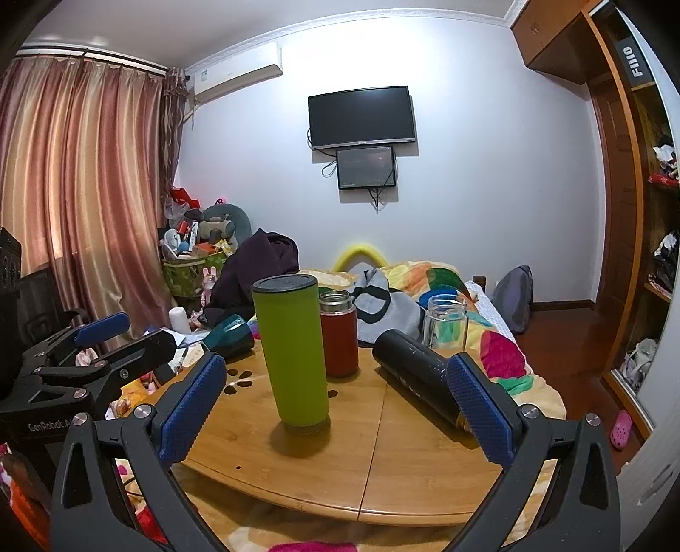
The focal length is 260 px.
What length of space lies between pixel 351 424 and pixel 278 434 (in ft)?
0.29

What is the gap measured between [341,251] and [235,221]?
87.8 centimetres

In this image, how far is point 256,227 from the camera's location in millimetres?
2072

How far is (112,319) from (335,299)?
28.4cm

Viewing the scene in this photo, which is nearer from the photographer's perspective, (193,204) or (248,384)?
(248,384)

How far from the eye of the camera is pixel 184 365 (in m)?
0.75

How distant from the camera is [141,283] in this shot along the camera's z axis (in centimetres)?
159.4

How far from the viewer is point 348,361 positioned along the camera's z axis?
38.9 cm

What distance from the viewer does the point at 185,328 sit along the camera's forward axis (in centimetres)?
106.0

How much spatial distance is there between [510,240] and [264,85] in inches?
90.96

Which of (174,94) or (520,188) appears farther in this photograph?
(174,94)

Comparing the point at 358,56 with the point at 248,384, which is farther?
the point at 358,56

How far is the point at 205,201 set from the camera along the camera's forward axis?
82.80 inches

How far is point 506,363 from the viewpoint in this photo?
1.635 feet

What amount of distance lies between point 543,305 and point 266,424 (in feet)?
7.57

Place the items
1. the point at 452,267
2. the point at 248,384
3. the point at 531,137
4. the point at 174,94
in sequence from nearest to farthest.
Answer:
the point at 248,384
the point at 452,267
the point at 531,137
the point at 174,94

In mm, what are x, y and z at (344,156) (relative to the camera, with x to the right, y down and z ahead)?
(73, -877, 1690)

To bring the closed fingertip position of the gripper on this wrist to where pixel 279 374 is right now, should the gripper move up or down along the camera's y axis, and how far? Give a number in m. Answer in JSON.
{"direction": "down", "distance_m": 0.057}

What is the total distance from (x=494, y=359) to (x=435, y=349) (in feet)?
0.96

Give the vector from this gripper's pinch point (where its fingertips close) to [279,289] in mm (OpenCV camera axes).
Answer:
(-49, -30, 99)

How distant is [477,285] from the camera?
1.19 meters

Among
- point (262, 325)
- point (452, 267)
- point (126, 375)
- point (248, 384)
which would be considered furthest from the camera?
point (452, 267)

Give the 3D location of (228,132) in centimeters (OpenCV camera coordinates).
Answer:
(-90.6, -129.2, 187.1)

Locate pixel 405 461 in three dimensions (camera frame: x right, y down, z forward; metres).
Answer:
(0.075, 0.188, 0.220)

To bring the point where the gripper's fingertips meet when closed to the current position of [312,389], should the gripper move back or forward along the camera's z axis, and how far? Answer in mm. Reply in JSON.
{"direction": "forward", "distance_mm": 129}

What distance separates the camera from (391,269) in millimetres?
1194

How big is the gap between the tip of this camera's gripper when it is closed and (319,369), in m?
0.14
